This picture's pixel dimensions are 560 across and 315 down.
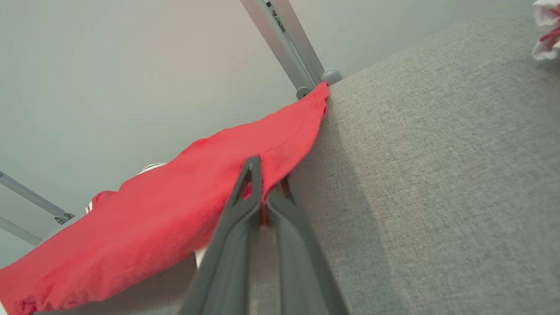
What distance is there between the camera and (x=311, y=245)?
68 millimetres

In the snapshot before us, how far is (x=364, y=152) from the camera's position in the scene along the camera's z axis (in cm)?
20.5

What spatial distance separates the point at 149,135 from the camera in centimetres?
70.3

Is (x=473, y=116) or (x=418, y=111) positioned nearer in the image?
(x=473, y=116)

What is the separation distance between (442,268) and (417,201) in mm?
38

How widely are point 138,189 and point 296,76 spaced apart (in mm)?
439

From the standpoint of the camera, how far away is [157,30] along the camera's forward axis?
20.64 inches

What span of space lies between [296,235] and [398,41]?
584 millimetres

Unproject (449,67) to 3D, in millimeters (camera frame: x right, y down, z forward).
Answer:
(135, -72, 225)

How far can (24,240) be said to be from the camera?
833mm

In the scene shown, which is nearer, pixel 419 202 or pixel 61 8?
pixel 419 202

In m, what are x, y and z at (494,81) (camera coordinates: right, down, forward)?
(0.143, -0.051, 0.189)

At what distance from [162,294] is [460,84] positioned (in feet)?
0.90

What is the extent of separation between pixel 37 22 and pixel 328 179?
695 mm

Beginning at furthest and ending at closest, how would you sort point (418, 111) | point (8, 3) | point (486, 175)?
point (8, 3), point (418, 111), point (486, 175)

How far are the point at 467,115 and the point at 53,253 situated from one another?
369 millimetres

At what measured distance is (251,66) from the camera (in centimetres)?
57.8

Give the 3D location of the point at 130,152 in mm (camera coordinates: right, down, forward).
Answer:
(-429, -14, 746)

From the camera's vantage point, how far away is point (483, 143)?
164 millimetres

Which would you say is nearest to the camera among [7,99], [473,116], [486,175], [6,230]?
[486,175]

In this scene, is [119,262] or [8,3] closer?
[119,262]

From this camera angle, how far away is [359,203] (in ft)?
0.58

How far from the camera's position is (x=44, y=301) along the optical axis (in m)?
0.21
